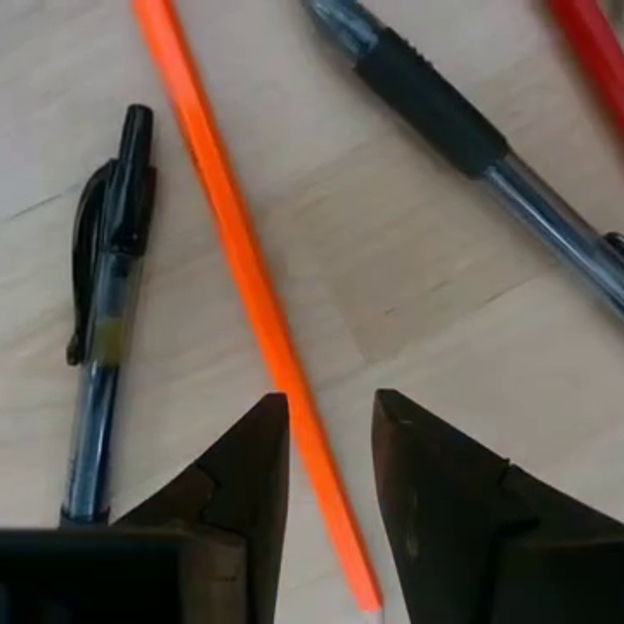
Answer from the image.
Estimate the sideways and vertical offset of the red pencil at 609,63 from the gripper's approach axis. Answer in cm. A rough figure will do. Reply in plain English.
Aligning the claw with the red pencil at 609,63 in the tool frame takes 6 cm to the right and 7 cm up.
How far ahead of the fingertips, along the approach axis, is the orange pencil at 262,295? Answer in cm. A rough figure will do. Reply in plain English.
In the pointing direction, the distance still to close between the jaws and the orange pencil at 262,295 is 2 cm.
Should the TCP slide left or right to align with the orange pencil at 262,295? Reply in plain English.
To reach the orange pencil at 262,295, the hand has to go left.
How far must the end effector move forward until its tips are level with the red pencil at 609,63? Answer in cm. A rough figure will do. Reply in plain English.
The approach depth from the fingertips to the red pencil at 609,63 is about 4 cm.
